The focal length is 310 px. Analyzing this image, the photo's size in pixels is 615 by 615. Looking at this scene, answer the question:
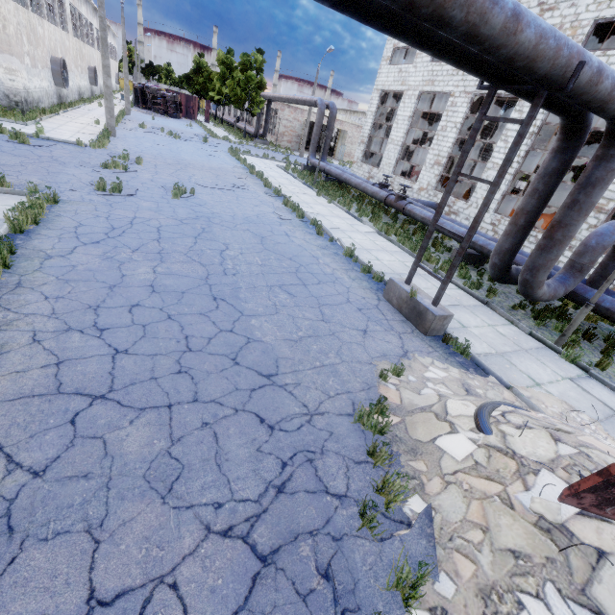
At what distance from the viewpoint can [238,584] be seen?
8.63 feet

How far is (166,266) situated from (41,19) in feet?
91.2

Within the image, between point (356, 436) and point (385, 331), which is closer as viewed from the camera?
point (356, 436)

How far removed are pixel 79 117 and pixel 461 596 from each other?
1258 inches

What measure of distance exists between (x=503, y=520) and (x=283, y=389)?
293 cm

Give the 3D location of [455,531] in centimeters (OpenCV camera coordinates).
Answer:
(153, 233, 319)

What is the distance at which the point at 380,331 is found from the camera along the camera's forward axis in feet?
22.1

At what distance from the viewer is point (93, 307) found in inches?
205

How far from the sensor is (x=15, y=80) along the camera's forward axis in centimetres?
1706

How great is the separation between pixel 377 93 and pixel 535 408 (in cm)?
2602

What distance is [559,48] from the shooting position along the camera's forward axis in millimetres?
4367

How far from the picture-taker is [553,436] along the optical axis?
365 centimetres

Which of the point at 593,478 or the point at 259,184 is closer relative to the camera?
the point at 593,478

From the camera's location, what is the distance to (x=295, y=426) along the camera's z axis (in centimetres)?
413

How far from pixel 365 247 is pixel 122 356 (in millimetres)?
9299

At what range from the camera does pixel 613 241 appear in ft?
26.4

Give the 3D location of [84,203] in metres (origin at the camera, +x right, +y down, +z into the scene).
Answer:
(-6.57, -3.06, 9.04)

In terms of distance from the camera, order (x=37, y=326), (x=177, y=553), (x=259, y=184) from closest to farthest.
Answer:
1. (x=177, y=553)
2. (x=37, y=326)
3. (x=259, y=184)

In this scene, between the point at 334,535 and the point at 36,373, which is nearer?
the point at 334,535

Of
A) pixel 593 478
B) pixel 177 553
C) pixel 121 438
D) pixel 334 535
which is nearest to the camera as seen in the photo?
pixel 593 478

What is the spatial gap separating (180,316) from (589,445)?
6.10m

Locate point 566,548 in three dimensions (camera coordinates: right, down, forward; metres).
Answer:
(2.32, 2.16, 2.76)

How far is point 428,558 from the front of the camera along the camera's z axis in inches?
121
